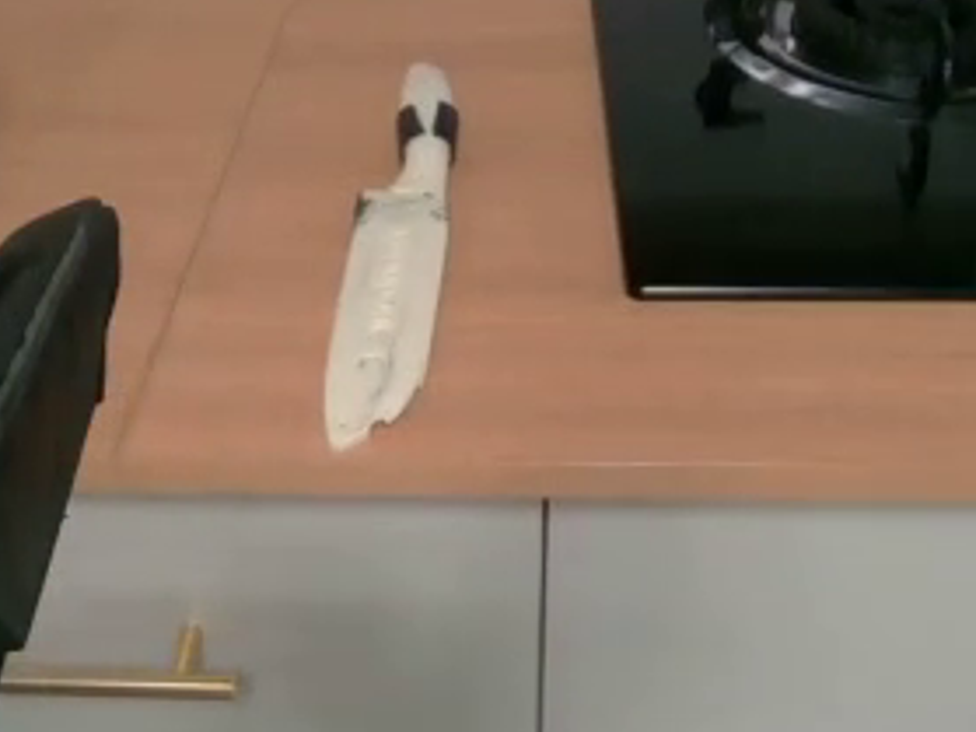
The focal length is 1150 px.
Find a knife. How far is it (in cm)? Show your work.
Pixel: (397, 253)
Opposite edges: (352, 250), (441, 267)
Span in the image = √((441 - 352)² + (267 - 250)²) = 91 px
Real span ≈ 4.0 cm
Distance = focal length · real span / span in the image = 1150 · 4.0 / 91 = 50.5 cm
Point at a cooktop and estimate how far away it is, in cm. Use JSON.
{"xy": [886, 82], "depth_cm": 61.7}
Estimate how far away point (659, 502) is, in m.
0.458
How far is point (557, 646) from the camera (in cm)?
53.4
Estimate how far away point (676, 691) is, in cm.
56.6
